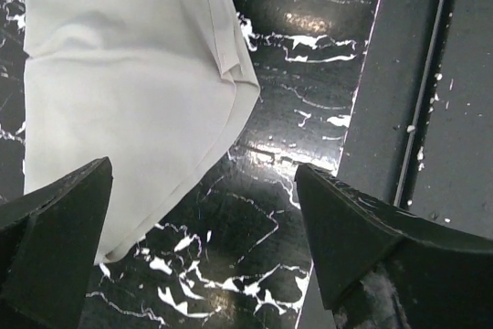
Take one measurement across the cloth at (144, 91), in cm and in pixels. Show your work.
Real size ≈ 16.0 cm
Endpoints: (26, 129), (249, 59)
Apparent size = √((249 − 26)² + (129 − 59)²) = 234 px
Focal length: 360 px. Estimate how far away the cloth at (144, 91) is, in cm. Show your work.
Distance from the camera = focal length × real size ÷ apparent size = 360 × 16.0 ÷ 234 = 24.6 cm
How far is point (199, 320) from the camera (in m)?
0.21
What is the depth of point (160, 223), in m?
0.23
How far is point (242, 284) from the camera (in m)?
0.21
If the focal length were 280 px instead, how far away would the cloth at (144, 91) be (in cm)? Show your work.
Distance from the camera = focal length × real size ÷ apparent size = 280 × 16.0 ÷ 234 = 19.1 cm
